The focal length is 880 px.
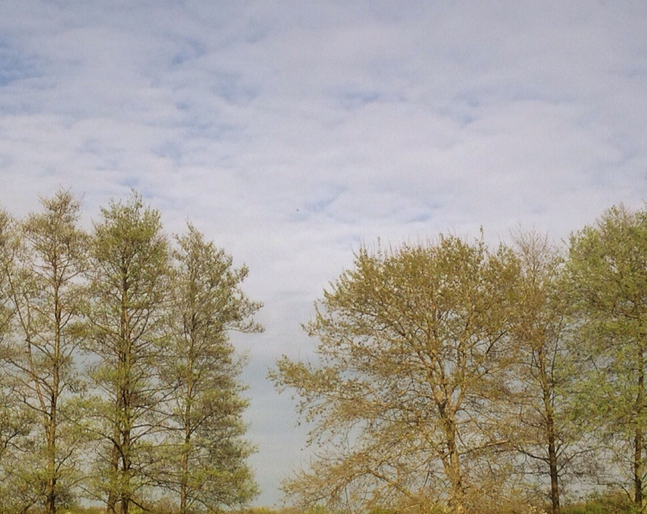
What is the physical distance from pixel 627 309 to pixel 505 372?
441 centimetres

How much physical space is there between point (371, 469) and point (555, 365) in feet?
23.0

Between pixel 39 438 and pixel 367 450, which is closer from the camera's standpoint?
pixel 367 450

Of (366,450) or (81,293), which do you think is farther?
(81,293)

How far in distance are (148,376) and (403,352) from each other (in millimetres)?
8232

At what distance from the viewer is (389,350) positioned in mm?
20929

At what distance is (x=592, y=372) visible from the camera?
2254 centimetres

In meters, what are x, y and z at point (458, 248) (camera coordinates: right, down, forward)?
(3.12, -0.16, 21.14)

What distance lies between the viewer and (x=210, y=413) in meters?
25.1

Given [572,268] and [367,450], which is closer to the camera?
[367,450]

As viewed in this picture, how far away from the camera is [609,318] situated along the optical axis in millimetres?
23621

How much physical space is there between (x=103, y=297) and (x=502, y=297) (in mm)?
11415

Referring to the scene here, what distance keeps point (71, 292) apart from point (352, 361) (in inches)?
371

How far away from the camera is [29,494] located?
2390 cm

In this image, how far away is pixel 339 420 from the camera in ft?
67.4

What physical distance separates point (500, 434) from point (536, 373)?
3.92 metres

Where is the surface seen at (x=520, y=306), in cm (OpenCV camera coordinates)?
(462, 121, 2141)

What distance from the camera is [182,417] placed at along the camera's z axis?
984 inches

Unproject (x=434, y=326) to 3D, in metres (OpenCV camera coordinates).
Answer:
(2.55, 1.65, 20.85)

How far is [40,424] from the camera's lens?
2491 centimetres

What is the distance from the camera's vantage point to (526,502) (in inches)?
802
